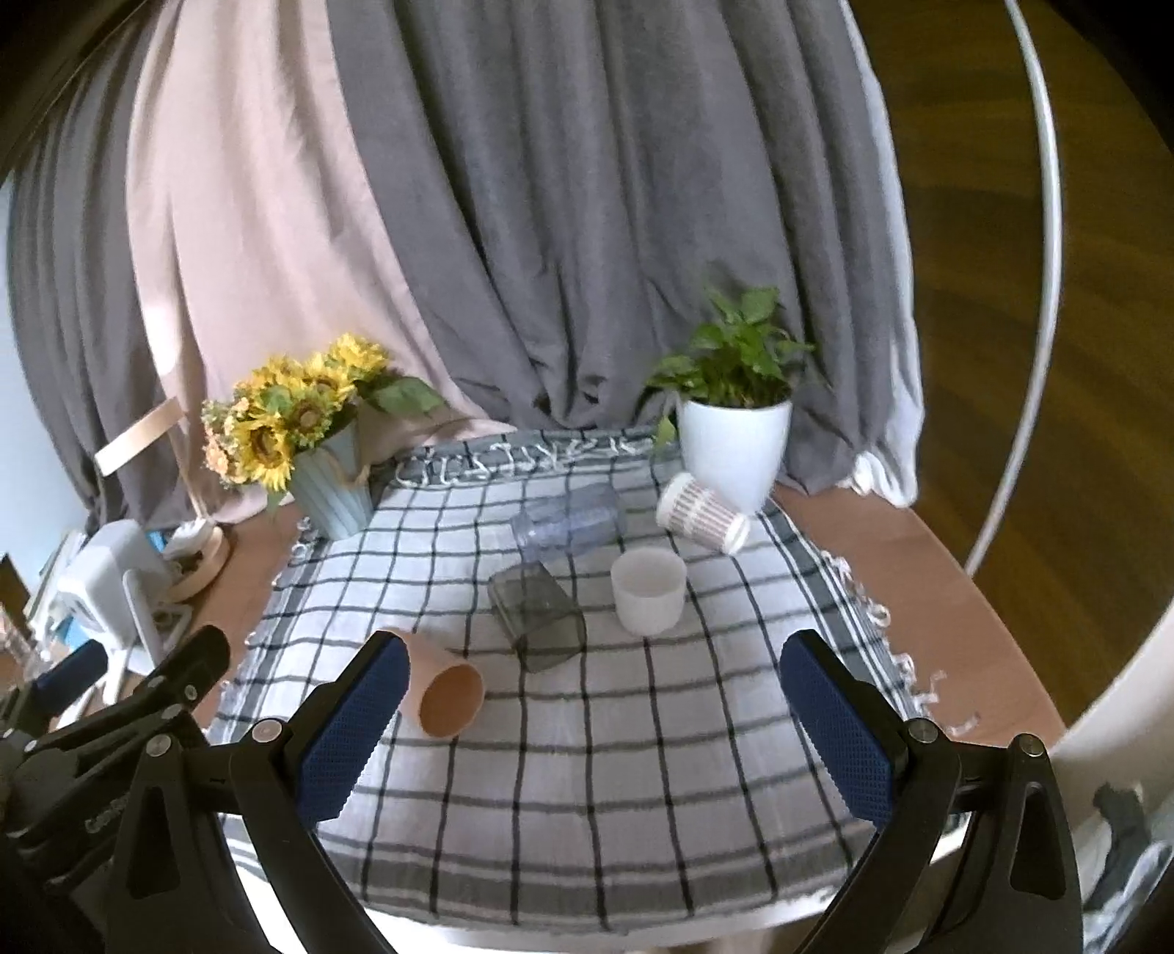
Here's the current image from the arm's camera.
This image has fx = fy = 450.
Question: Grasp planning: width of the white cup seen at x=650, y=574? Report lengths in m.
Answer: About 0.062 meters.

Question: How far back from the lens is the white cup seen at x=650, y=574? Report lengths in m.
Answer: About 0.404 meters.

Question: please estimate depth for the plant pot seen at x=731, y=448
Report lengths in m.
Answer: Approximately 0.488 meters.

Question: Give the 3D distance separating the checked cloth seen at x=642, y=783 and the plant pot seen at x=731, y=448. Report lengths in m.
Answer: About 0.355 meters apart.

